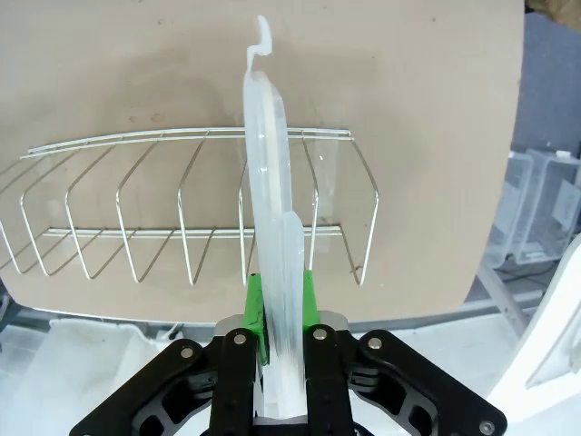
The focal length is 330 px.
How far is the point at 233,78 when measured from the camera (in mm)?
231

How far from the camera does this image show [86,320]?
1.60 meters

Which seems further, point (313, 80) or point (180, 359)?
point (313, 80)

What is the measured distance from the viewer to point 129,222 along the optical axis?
283mm

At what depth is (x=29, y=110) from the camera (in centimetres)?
22.9

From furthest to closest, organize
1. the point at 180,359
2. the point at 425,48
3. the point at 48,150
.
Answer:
the point at 48,150, the point at 425,48, the point at 180,359

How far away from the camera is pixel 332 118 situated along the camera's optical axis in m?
0.25

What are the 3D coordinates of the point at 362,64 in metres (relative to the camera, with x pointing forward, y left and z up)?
(0.226, -0.052, 0.119)

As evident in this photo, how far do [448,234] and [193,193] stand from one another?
0.781 ft

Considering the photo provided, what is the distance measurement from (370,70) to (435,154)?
0.09 meters

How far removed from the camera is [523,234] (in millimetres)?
1216

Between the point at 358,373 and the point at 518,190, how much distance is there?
134.9cm

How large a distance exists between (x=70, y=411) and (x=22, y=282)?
1.34 meters

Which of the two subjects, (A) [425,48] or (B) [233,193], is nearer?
(A) [425,48]

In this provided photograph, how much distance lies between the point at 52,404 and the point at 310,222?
1.72 meters

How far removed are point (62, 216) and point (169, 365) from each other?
0.28 metres

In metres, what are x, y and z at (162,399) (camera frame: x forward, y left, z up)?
(0.082, 0.038, -0.051)

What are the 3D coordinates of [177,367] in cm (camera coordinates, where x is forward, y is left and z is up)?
(9.1, 3.6, -4.4)

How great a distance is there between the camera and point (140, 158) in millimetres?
253

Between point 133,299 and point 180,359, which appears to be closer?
point 180,359

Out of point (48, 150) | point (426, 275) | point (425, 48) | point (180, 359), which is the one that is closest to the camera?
point (180, 359)

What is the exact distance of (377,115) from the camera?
0.24 m

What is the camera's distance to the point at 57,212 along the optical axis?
0.28m
